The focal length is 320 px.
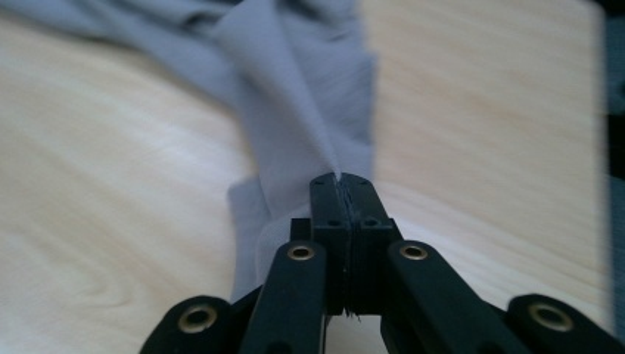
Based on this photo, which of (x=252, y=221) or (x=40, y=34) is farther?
(x=40, y=34)

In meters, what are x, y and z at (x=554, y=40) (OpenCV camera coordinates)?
(0.243, -0.136, 0.318)

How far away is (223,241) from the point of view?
17.4 centimetres

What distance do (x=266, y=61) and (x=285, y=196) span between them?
0.280 feet

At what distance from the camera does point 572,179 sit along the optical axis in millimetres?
226

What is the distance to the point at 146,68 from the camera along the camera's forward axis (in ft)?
0.762

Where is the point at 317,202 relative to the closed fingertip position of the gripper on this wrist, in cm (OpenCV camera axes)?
(-0.7, 0.1, -1.8)

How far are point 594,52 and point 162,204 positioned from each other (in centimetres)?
41.1

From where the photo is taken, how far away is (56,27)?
241 millimetres

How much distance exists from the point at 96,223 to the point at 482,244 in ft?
0.720

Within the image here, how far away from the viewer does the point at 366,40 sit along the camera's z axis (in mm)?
281

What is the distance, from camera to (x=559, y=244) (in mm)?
198

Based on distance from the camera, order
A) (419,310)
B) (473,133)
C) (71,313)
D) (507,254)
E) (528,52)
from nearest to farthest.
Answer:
(419,310)
(71,313)
(507,254)
(473,133)
(528,52)

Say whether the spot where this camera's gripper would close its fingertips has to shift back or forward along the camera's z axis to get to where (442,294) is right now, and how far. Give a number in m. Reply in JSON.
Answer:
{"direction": "back", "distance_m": 0.054}

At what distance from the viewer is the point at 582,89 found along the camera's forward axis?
28.1 centimetres

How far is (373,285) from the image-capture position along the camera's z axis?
0.081 meters

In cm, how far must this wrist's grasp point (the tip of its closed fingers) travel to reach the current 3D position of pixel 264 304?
6.1

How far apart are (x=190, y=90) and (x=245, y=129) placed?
0.056 meters

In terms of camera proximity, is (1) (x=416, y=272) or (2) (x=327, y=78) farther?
(2) (x=327, y=78)

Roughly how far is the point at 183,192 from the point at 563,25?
40.7cm

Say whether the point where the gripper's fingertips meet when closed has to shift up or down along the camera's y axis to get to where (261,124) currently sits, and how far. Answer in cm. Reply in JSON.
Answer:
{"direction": "up", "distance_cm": 3.9}

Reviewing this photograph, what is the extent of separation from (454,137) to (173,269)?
0.666ft

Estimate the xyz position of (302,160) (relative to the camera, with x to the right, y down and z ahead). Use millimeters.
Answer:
(-5, -9, 182)

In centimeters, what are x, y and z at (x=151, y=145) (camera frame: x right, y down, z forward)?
(-10.0, -2.0, 19.9)

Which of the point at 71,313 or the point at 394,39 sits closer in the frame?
the point at 71,313

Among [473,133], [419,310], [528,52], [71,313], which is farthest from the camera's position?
[528,52]

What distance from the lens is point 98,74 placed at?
224mm
